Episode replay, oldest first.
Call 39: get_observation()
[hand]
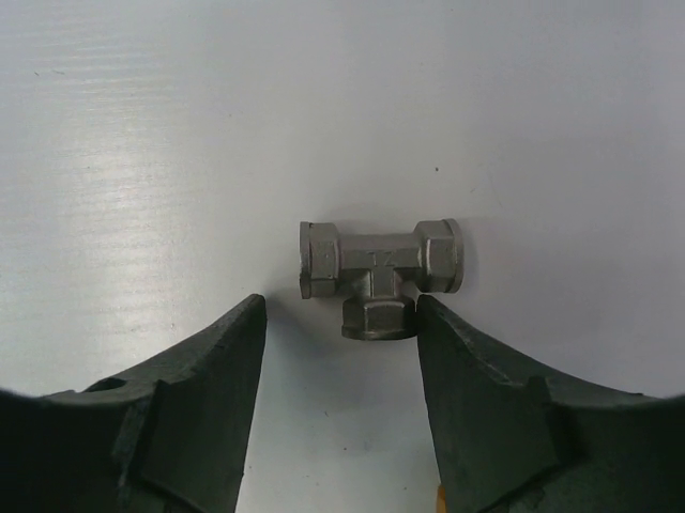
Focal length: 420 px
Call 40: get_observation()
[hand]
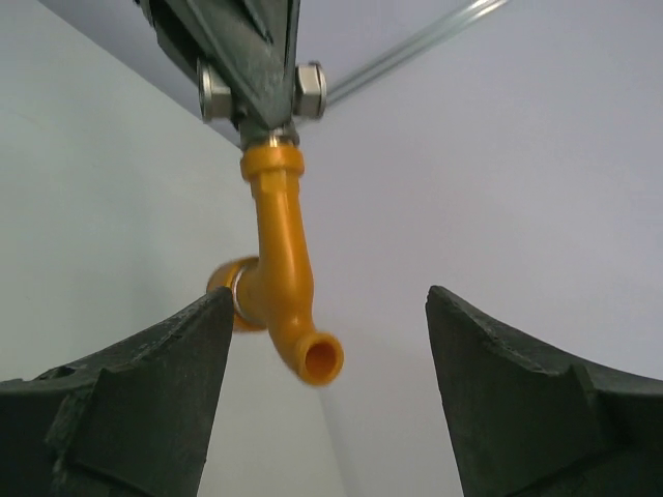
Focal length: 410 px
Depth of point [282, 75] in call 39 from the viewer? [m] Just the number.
0.155

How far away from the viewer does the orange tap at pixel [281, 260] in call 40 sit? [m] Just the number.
0.159

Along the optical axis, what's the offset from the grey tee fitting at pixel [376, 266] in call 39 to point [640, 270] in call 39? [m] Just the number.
0.029

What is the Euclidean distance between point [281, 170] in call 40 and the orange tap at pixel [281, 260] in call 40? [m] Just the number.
0.037

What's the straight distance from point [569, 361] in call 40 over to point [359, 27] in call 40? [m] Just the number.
0.871

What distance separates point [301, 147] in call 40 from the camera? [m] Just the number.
0.951

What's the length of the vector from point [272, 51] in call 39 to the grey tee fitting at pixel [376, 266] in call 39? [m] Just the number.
0.089

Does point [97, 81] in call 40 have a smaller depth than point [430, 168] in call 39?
no

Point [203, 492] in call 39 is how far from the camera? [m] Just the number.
0.083

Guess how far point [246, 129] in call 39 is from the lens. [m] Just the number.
0.154

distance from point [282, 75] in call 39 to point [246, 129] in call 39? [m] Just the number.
0.024

